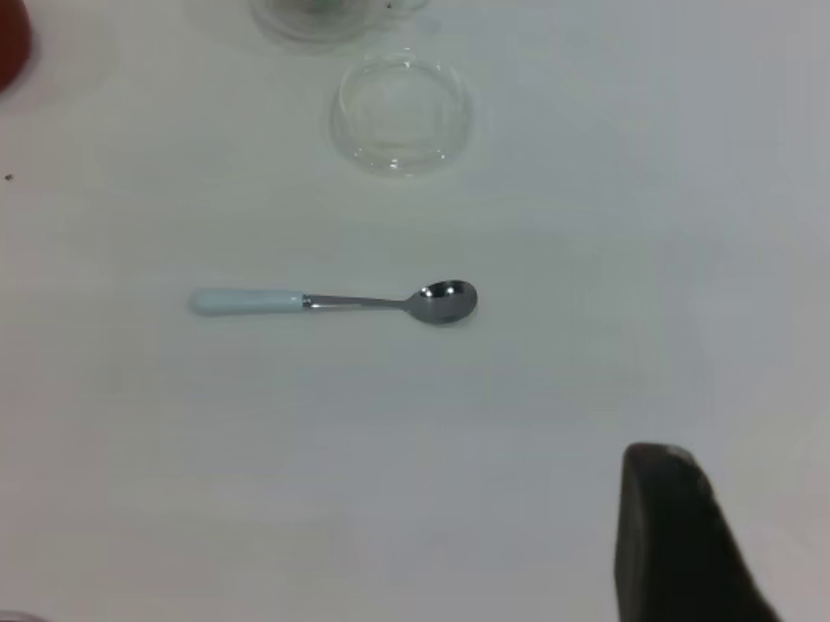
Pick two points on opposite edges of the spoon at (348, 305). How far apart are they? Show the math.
Real span: about 15.0 cm
Endpoints: (196, 311), (477, 301)
Apparent span = sqrt((477 - 196)^2 + (311 - 301)^2) = 281 px
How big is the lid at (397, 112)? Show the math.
Real span: about 8.4 cm
Endpoints: (337, 95), (468, 133)
Apparent span = sqrt((468 - 337)^2 + (133 - 95)^2) = 136 px
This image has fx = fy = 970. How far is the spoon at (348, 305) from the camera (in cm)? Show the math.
Depth = focal length * real span / apparent span = 970 * 15.0 / 281 = 51.8 cm
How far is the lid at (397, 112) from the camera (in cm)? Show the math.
Depth = focal length * real span / apparent span = 970 * 8.4 / 136 = 59.9 cm
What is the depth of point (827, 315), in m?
0.521
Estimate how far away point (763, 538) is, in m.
0.459
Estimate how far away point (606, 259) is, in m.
0.537
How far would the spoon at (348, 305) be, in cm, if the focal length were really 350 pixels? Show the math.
Depth = focal length * real span / apparent span = 350 * 15.0 / 281 = 18.7 cm
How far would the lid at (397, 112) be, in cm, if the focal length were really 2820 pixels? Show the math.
Depth = focal length * real span / apparent span = 2820 * 8.4 / 136 = 174.2 cm
